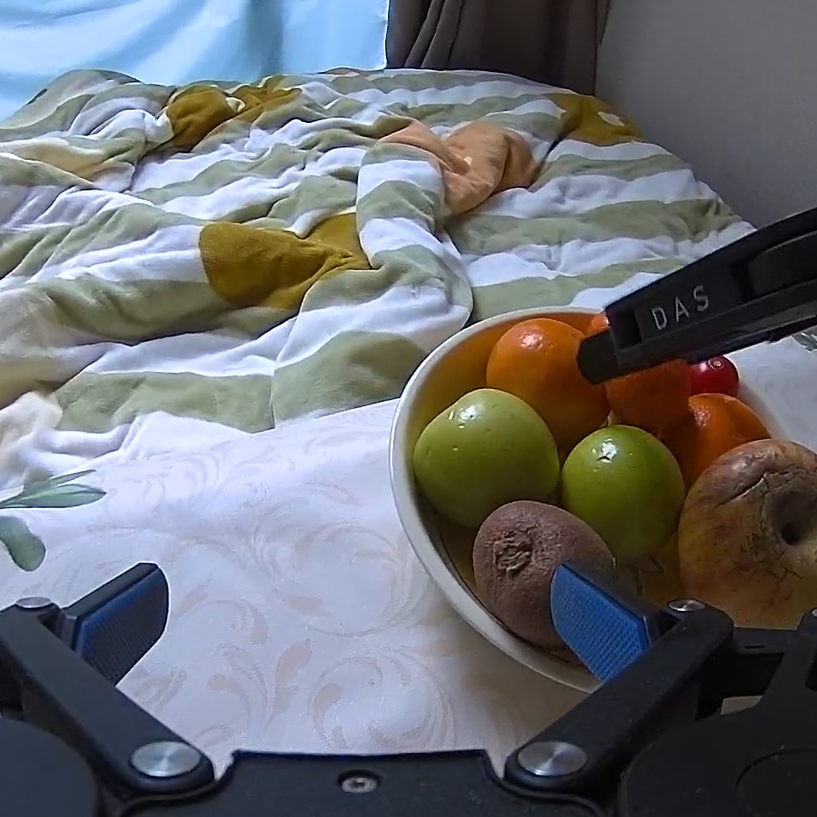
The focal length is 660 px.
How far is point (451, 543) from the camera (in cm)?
24.1
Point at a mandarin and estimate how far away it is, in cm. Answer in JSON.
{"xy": [649, 393], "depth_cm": 24.3}
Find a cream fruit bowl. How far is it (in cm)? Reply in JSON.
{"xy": [419, 512], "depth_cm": 23.2}
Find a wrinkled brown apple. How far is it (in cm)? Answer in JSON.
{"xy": [770, 531], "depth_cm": 17.7}
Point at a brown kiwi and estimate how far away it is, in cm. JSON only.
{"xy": [526, 570], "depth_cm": 19.4}
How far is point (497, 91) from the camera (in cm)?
105.2
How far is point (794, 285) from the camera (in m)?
0.126
